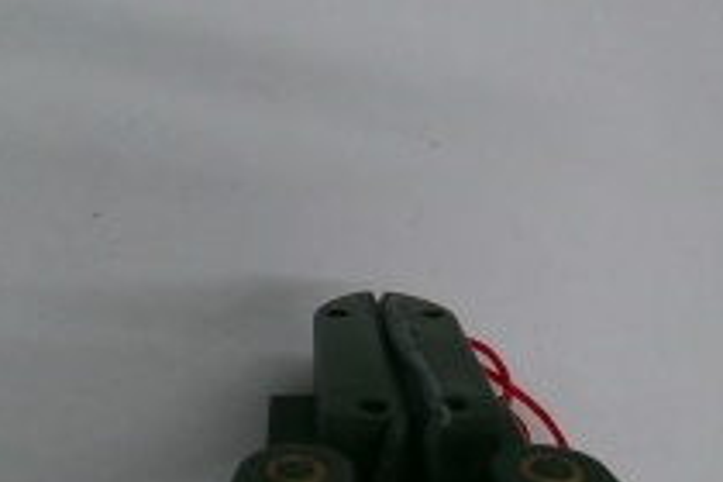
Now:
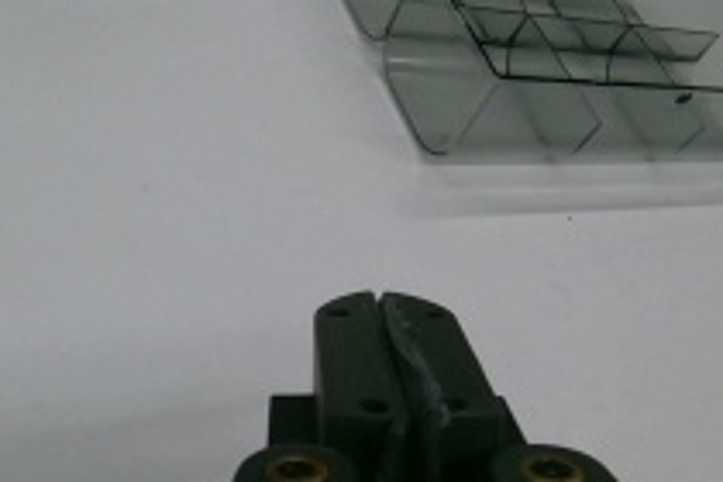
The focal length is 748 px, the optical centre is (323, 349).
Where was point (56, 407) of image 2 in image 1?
[627, 281]
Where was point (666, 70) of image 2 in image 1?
out of view
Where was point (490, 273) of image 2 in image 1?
out of view
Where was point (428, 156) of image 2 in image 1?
out of view
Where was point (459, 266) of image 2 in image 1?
out of view
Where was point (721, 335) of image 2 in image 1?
out of view
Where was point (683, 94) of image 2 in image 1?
out of view
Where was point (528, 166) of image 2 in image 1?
out of view
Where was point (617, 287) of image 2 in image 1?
out of view
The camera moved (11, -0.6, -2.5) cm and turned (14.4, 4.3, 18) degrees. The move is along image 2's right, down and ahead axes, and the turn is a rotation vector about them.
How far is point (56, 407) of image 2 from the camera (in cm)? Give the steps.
Match in image 1: (627, 281)
Lens distortion: small
With the camera's turn undone = (627, 281) rotated by (-14.4, -4.3, -18) degrees = (557, 387)
Disparity in x = 557 − 56 = 501 px
Pixels from centre = 557 − 323 = 234 px
Depth = (focal length × move right − pixels from centre × move ahead) / disparity = (748 × 11 − 234 × (-2.5)) / 501 = (8228 − (-585)) / 501 = 8813 / 501 = 17.6 cm
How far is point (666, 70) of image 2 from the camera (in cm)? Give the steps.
Match in image 1: out of view, so can't triangulate
Estimated depth ≈ 35.1 cm
